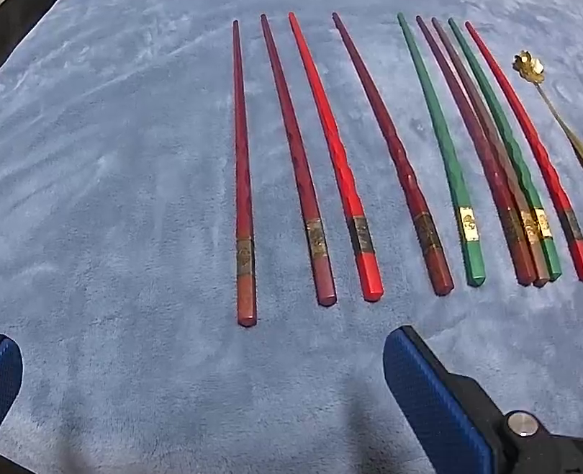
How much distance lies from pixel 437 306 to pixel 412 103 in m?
0.134

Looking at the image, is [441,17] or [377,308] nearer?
[377,308]

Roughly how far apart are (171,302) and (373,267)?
0.285 feet

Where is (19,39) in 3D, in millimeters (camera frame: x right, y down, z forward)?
(-309, -231, 407)

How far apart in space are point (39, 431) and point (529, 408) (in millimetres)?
199

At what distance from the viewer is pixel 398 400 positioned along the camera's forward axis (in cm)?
11.5

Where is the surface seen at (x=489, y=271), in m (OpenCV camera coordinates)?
(0.094, 0.017, 0.193)

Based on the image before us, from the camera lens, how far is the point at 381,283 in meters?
0.189

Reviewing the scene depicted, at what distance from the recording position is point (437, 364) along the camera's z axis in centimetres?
10.0

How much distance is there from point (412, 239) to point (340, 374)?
0.072 m

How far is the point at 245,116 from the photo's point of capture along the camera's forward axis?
24.9cm

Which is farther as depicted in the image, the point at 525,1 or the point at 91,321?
the point at 525,1

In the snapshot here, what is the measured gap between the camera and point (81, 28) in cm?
32.6

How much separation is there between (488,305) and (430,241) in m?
0.040

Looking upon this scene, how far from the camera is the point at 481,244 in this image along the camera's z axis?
0.201 metres

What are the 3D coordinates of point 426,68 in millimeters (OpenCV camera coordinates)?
(98, -112, 282)

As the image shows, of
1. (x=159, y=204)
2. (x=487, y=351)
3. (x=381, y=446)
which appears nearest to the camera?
(x=381, y=446)

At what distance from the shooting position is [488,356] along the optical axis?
170 millimetres

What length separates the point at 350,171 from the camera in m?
0.224

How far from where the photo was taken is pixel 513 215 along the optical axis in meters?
0.205

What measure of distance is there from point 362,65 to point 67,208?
0.669 ft

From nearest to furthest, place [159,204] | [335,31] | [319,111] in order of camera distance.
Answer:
1. [159,204]
2. [319,111]
3. [335,31]

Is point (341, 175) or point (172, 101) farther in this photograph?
point (172, 101)
